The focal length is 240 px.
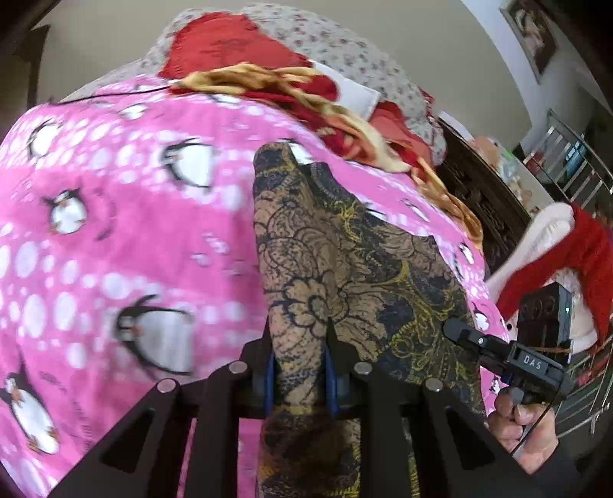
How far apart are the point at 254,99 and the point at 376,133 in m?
0.206

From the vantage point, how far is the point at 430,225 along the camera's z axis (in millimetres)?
282

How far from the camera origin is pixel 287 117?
260 mm

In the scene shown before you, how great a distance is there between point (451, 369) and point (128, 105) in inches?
16.02

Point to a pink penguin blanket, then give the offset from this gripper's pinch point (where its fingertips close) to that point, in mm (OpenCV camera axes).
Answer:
[115, 238], offset (-122, -51, -8)

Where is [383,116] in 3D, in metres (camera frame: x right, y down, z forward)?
(0.336, -0.559, 0.733)

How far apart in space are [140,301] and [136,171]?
4.20 inches

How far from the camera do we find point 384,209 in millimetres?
251

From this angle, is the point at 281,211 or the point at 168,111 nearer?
the point at 281,211

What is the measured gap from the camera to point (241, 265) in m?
0.171

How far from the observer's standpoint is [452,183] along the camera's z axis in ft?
3.488

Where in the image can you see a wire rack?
[577,153]

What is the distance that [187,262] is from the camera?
0.149 meters

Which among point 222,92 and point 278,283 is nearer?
point 278,283

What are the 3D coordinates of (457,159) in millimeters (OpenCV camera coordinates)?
(915, -581, 1010)

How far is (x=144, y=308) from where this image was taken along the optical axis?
0.383ft

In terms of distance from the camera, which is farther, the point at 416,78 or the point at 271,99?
the point at 416,78

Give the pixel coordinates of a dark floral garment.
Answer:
(345, 269)

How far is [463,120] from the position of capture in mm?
1081
